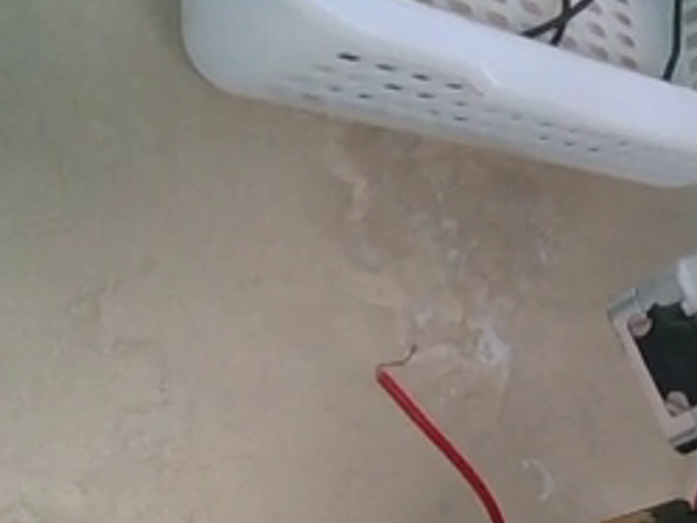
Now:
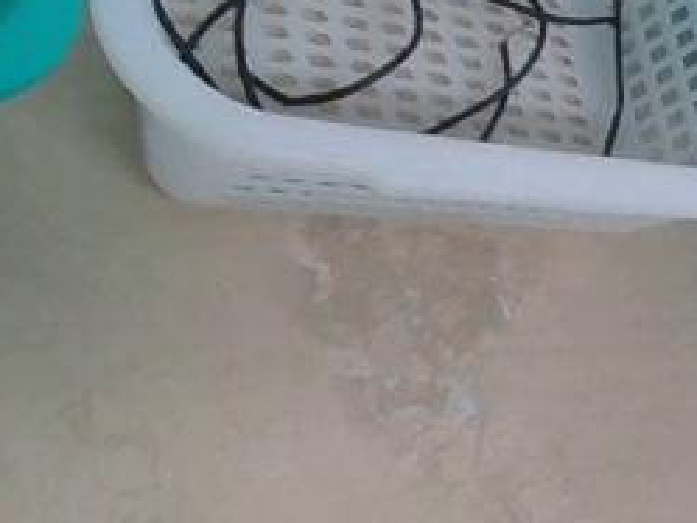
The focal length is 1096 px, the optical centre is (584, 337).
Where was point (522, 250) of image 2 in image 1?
[563, 192]
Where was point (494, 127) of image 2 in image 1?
hidden
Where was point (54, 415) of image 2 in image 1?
[58, 310]
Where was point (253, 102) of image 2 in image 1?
out of view
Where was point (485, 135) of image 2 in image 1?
hidden
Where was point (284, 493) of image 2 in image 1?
[302, 426]
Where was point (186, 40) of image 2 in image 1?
out of view
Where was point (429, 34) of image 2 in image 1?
out of view
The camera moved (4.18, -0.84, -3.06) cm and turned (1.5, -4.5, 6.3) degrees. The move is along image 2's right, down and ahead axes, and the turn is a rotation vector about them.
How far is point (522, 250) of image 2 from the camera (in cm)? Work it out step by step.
Same point in image 1: (563, 192)
Lens distortion: small
Without the rotation = (563, 192) rotated by (-1.5, 4.5, -6.3) degrees = (635, 219)
Shift in x = 635 - 522 = 113 px
Pixels from centre = 635 - 584 = 51 px
Depth = (focal length · move right - pixels from centre · move ahead) / shift = (1096 · 4.18 - 51 · (-3.06)) / 113 = (4581.28 - (-156.06)) / 113 = 4737.34 / 113 = 41.9 cm
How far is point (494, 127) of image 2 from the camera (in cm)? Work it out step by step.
Same point in image 1: hidden, so can't triangulate
Depth by eye ≈ 41.6 cm
